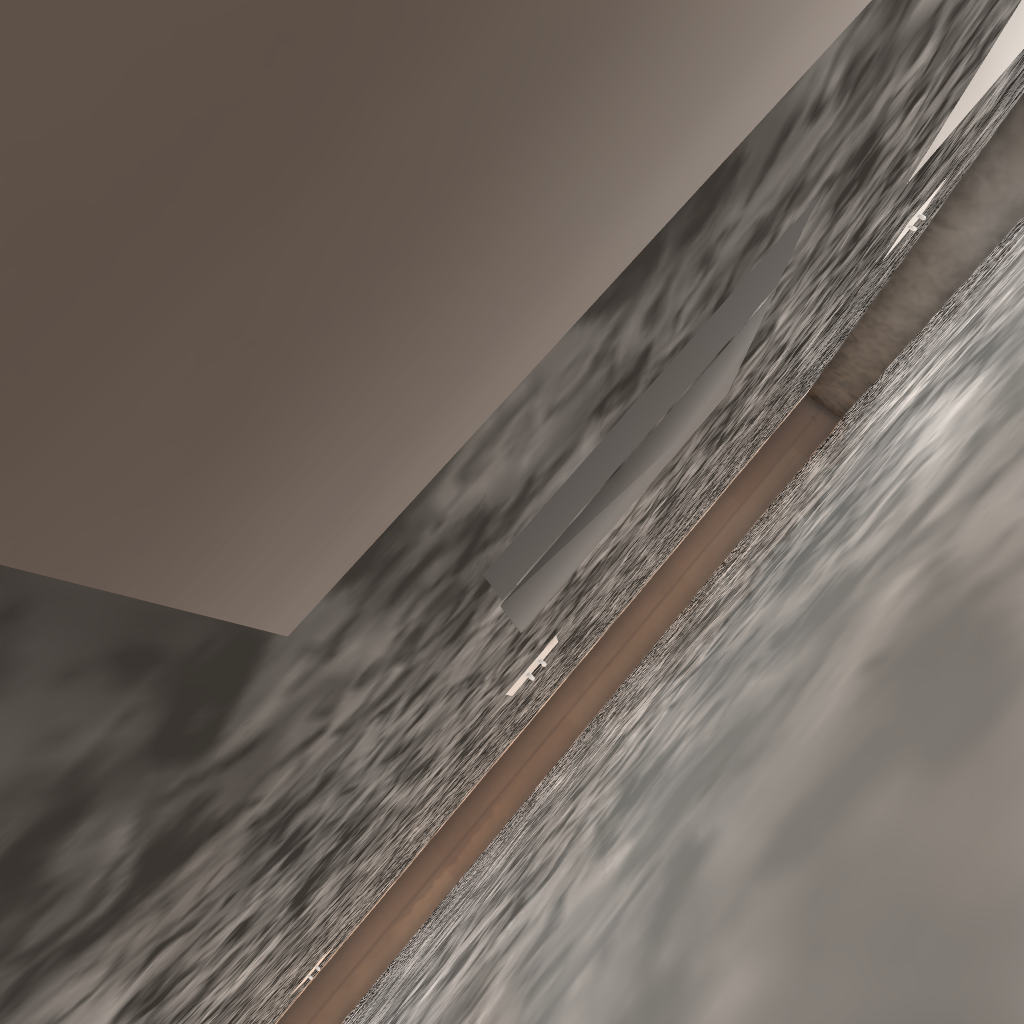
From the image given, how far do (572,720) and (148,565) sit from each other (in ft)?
5.333

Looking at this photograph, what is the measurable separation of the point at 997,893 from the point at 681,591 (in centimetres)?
169.8

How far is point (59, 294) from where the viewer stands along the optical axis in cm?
7.4

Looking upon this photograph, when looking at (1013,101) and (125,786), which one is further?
(1013,101)

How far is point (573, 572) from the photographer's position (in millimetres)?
536

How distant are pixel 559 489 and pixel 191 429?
8.77 inches

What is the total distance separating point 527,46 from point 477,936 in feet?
1.382

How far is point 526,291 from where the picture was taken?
160mm

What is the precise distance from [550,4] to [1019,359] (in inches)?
8.13

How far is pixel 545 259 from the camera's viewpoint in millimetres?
157

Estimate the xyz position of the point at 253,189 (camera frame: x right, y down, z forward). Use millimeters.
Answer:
(-29, -37, 85)

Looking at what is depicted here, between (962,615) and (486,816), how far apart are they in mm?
1652

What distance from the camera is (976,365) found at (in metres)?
0.319

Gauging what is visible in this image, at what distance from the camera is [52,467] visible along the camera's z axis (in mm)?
88

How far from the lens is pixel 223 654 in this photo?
0.525 ft

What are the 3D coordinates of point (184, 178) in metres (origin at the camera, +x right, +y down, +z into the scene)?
(-0.034, -0.034, 0.077)

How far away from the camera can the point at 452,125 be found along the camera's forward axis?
0.105m

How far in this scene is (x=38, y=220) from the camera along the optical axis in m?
0.068

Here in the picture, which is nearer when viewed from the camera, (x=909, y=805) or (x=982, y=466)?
(x=909, y=805)

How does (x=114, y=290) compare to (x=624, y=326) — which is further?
(x=624, y=326)

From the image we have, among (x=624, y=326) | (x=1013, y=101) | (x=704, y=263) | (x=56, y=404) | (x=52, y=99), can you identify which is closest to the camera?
(x=52, y=99)

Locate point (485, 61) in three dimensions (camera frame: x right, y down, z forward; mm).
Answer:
(-4, -61, 101)

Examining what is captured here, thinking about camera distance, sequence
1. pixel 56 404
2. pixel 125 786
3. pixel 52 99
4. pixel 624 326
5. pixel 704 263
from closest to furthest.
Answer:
pixel 52 99 → pixel 56 404 → pixel 125 786 → pixel 624 326 → pixel 704 263
